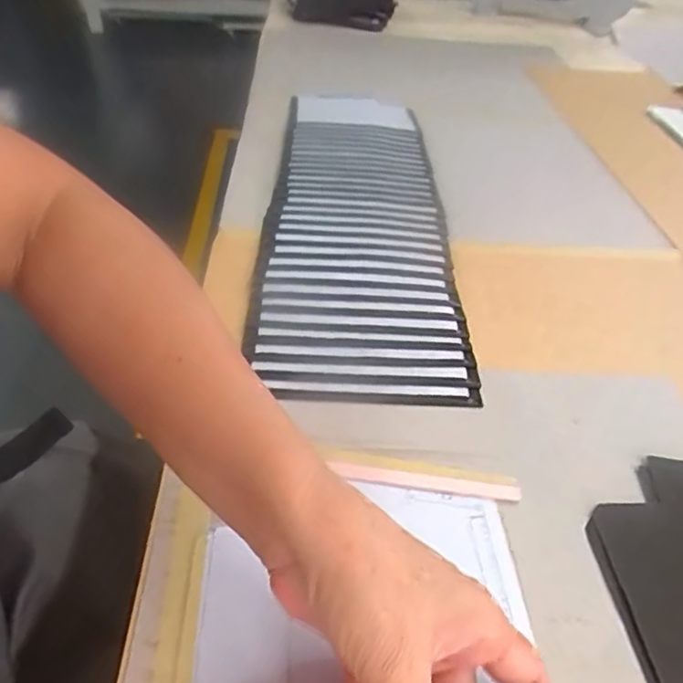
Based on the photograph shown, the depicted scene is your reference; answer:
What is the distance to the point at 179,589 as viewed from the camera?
11.87 inches

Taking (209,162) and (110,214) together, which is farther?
(209,162)

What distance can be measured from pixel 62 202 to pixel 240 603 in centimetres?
22.2

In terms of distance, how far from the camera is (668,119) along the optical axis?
834 millimetres

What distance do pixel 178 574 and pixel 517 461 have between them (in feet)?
0.707

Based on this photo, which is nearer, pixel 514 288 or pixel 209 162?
pixel 514 288

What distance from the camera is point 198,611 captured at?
29.4 centimetres

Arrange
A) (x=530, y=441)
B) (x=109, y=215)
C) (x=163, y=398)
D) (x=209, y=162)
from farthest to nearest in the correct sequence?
(x=209, y=162) > (x=530, y=441) > (x=109, y=215) > (x=163, y=398)

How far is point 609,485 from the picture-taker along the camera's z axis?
365mm

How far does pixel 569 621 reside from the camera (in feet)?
1.002

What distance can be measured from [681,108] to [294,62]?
0.664 m

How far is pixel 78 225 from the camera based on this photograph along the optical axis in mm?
294

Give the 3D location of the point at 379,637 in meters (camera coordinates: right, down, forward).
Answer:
(0.014, 0.106, 0.210)

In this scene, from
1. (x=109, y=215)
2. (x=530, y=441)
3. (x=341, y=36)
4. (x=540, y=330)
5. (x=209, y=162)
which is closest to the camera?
(x=109, y=215)

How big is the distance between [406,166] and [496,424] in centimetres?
38.4

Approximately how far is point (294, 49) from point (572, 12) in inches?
21.91

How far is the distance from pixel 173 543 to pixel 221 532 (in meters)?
0.026

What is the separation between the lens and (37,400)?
23.92 inches

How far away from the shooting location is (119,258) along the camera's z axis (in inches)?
11.40

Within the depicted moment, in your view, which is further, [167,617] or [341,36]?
[341,36]

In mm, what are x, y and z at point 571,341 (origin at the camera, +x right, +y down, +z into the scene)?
(227, 0, 581)

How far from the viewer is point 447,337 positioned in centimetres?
45.9

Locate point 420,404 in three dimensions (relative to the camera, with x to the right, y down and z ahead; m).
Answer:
(0.056, 0.045, 0.414)
